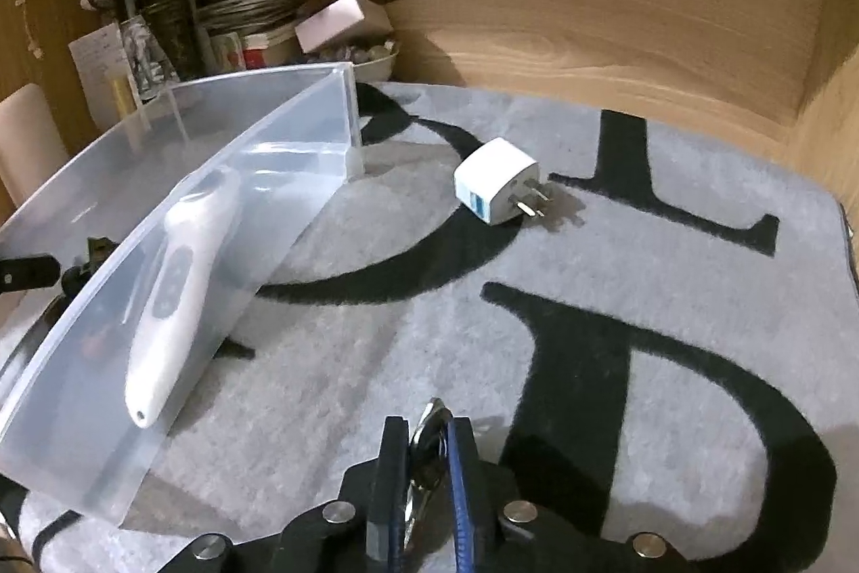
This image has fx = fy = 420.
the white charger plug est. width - 4.9cm
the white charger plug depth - 19.9cm
